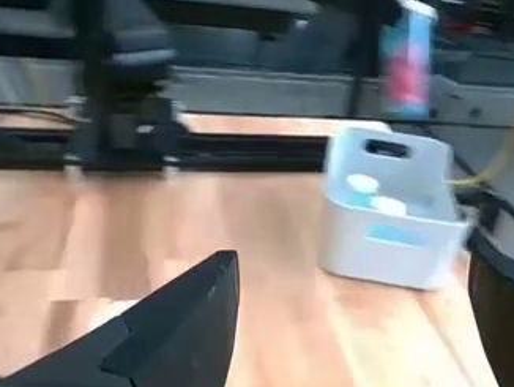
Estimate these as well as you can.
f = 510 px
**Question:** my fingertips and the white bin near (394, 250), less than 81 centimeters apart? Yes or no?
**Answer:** yes

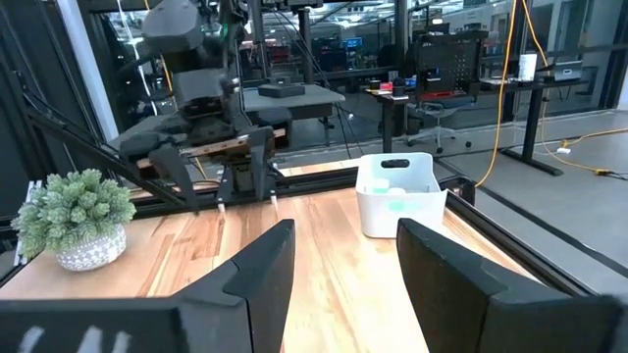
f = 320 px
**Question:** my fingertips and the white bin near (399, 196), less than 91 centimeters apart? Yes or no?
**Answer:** yes

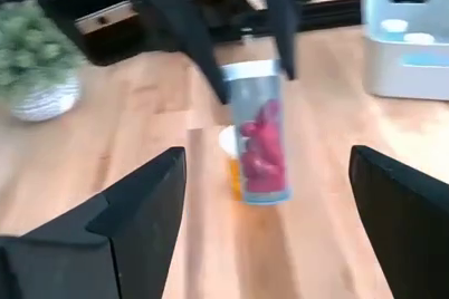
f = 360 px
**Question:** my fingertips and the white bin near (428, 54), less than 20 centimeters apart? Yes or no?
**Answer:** no

